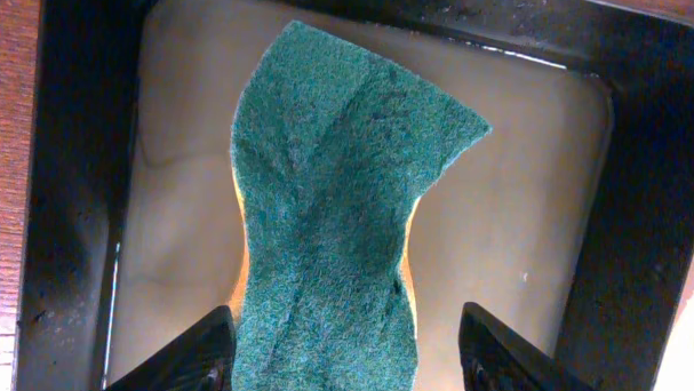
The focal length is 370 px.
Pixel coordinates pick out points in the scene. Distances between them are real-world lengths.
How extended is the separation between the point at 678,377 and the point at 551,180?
11.5 centimetres

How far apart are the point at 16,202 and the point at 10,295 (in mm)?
34

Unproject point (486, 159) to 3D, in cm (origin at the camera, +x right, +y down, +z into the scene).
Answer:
(5.4, -1.4, 14.2)

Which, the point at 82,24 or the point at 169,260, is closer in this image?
the point at 82,24

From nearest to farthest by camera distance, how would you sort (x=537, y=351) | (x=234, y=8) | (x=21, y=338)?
(x=537, y=351)
(x=21, y=338)
(x=234, y=8)

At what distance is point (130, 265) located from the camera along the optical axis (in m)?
0.133

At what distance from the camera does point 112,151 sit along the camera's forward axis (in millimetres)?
120

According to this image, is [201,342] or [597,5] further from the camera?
[597,5]

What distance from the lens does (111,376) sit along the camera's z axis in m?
0.136

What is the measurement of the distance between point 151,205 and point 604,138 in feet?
0.572

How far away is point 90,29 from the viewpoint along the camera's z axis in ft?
0.330

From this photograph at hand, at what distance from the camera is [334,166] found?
0.352ft

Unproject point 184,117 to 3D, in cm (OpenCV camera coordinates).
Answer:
(-5.7, -2.7, 12.9)

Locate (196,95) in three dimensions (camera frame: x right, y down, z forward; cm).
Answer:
(-5.2, -3.5, 12.9)

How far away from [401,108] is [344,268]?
0.049 metres

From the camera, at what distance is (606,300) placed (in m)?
0.137

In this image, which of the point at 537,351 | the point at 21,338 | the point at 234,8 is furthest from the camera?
the point at 234,8

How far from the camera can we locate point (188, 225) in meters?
0.134

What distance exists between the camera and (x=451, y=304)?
0.148 metres

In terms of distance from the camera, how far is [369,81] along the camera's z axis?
0.104m

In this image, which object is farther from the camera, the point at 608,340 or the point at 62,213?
the point at 608,340

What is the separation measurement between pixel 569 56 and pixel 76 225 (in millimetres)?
175

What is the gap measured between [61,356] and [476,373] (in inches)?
4.71
